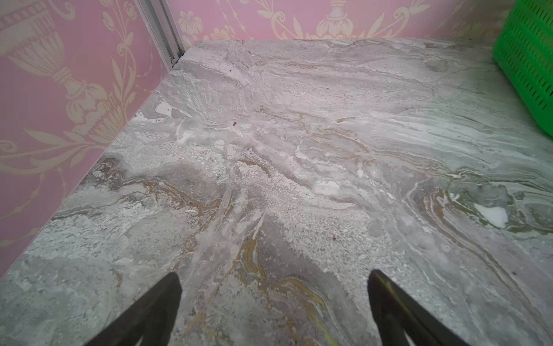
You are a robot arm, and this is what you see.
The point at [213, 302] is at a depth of 13 cm.
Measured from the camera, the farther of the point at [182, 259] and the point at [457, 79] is the point at [457, 79].
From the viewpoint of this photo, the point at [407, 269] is 13 cm away.
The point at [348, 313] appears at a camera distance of 12 cm.
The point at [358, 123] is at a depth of 22 cm.
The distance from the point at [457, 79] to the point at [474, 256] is 23 cm.
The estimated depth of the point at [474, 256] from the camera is 14 cm.
